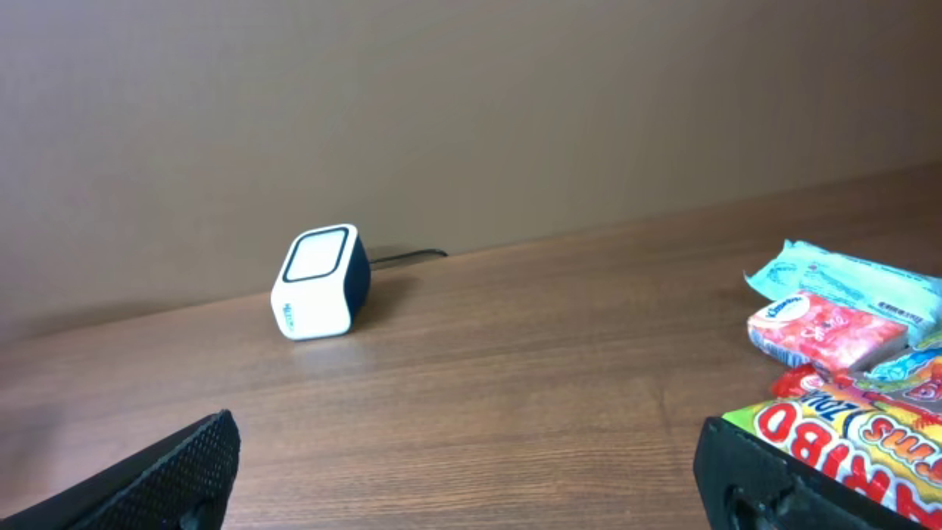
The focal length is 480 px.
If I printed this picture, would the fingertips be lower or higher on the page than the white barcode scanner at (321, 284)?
In the picture, the fingertips appear lower than the white barcode scanner at (321, 284).
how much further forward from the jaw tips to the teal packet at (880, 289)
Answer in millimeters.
Projected onto the approach axis, the distance from the fingertips to the teal packet at (880, 289) comes to 231 mm.
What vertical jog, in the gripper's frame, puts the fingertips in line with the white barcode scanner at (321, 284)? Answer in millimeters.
For the arm to point straight at the white barcode scanner at (321, 284), its up/down shift in gripper coordinates is 163 mm down.
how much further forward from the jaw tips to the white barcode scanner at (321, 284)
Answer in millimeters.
Projected onto the approach axis, the distance from the fingertips to the white barcode scanner at (321, 284) comes to 385 mm.
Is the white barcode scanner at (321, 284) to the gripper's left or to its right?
From the hand's current position, the white barcode scanner at (321, 284) is to the left.
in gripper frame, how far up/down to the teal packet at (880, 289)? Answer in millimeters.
The up/down offset of the teal packet at (880, 289) from the tool axis, in the gripper's own frame, is 87 mm down.
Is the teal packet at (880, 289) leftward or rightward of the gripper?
Horizontally, the teal packet at (880, 289) is offset from the gripper to the right.
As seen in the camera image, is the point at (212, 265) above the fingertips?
Yes.
